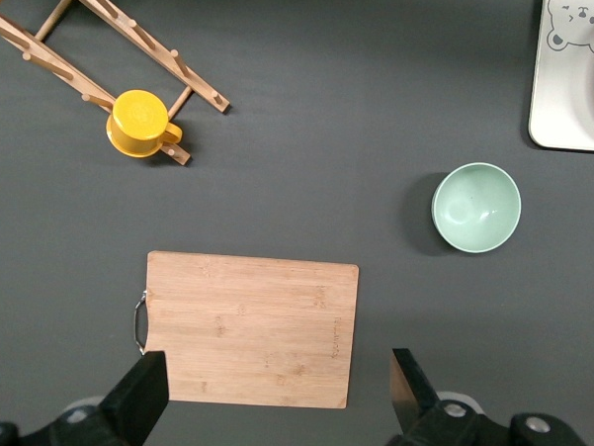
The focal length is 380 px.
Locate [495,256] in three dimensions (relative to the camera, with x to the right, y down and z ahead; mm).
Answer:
(330, 56, 626)

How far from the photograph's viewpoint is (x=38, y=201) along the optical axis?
1.972ft

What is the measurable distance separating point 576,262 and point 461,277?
0.202 metres

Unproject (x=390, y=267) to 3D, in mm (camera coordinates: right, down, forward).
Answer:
(154, 73, 623)

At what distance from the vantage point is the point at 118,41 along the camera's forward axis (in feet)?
1.932

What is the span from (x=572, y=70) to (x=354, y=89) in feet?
1.170

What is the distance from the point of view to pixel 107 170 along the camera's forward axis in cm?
60.2

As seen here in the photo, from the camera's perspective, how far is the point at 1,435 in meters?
0.097

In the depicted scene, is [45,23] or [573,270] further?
[573,270]

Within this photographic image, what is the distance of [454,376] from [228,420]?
15.21 inches

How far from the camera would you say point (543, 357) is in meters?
0.638

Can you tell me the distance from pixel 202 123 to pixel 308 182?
19.0 centimetres

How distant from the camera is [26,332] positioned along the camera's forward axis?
2.011 feet

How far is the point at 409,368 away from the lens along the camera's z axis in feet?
0.425

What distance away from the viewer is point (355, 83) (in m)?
0.604

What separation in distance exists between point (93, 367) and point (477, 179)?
2.251 ft

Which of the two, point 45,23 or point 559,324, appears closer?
point 45,23

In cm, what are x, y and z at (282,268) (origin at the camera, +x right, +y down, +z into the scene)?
(-2.3, 7.2, 60.6)

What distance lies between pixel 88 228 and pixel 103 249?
4.0 centimetres

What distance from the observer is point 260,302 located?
609 millimetres
